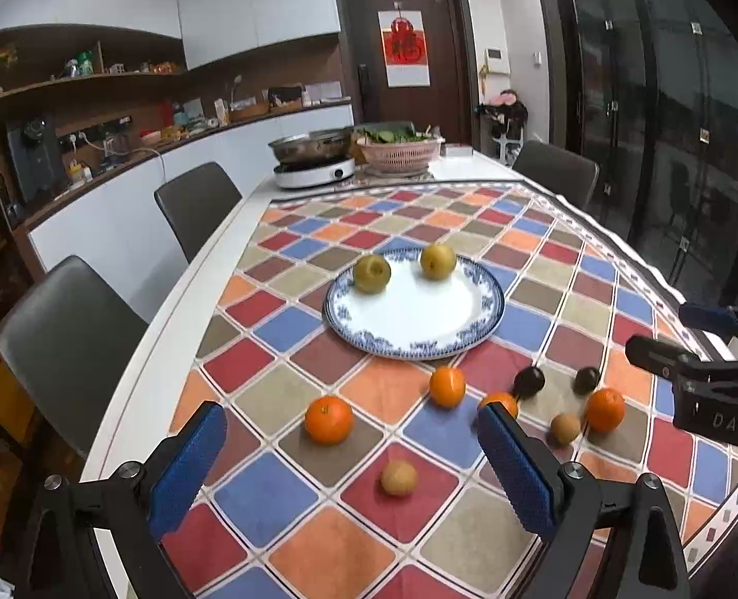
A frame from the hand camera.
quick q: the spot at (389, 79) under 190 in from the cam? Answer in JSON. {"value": true}
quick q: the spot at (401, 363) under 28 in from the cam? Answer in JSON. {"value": true}
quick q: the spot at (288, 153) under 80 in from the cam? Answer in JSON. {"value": true}
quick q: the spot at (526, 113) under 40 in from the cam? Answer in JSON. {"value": false}
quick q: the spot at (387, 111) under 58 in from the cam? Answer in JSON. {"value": false}
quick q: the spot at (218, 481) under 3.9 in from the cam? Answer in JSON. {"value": false}
